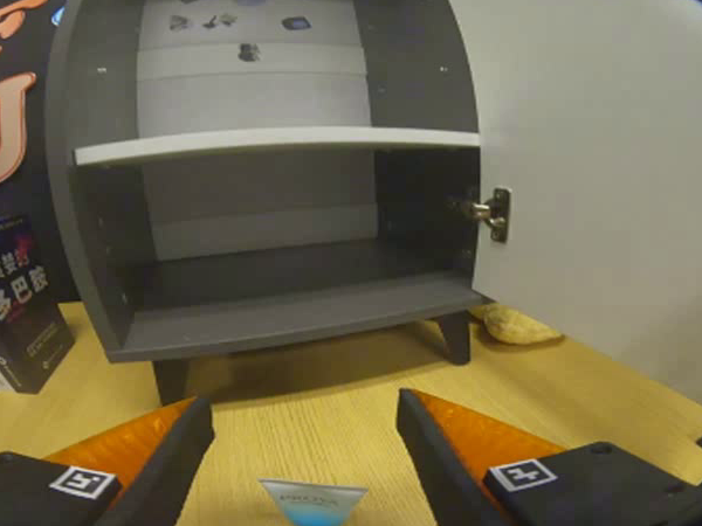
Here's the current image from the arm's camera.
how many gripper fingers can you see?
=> There are two gripper fingers in view.
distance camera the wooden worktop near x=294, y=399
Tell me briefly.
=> I'd estimate 15.1 in.
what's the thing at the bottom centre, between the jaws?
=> a silver and blue tube, partly in view
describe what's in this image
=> A two-jaw gripper with orange inner pads is over a wooden surface, facing a small dark grey cabinet with its white-faced door open and a tube at the bottom of the frame.
